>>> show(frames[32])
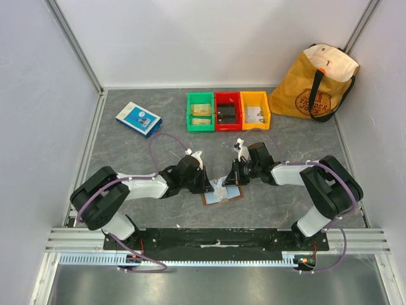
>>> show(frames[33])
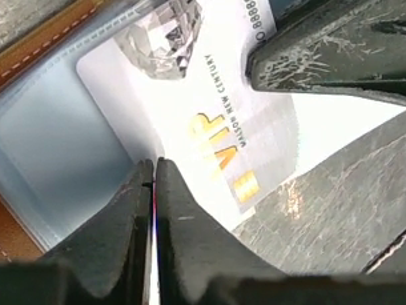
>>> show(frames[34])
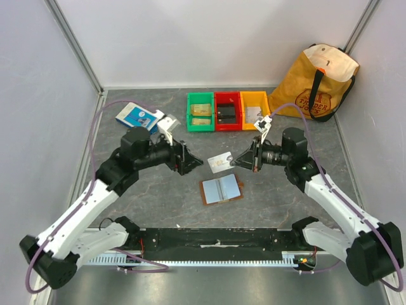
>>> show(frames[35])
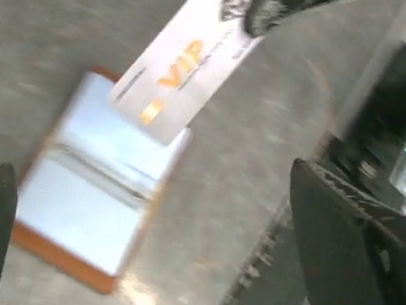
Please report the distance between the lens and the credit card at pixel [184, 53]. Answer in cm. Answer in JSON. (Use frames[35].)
{"value_cm": 23.2}
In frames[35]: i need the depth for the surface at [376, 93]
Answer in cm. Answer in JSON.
{"value_cm": 58.8}
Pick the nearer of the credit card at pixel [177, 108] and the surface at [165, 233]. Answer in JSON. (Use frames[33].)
{"value": "surface at [165, 233]"}
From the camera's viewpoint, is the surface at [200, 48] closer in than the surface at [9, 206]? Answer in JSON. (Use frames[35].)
{"value": false}
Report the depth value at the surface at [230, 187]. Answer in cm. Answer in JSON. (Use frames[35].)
{"value_cm": 47.9}
